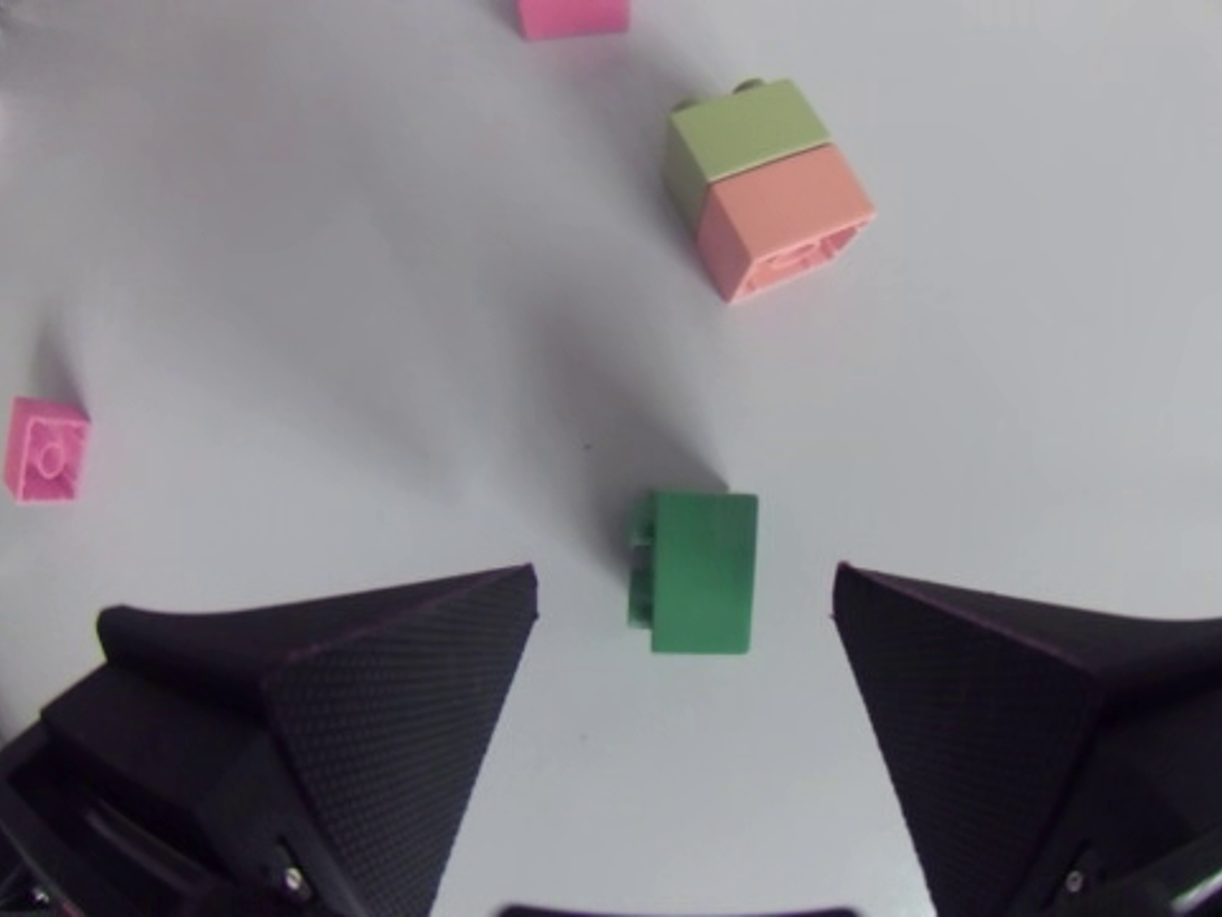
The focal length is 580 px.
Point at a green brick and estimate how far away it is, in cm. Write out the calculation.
Location: (703, 574)
Opposite edges: (693, 492), (693, 653)
Apparent size = 653 - 492 = 161 px
Real size ≈ 3.1 cm
Distance = focal length × real size / apparent size = 580 × 3.1 / 161 = 11.2 cm
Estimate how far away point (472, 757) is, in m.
0.077
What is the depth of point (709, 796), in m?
0.132
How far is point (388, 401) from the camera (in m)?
0.131
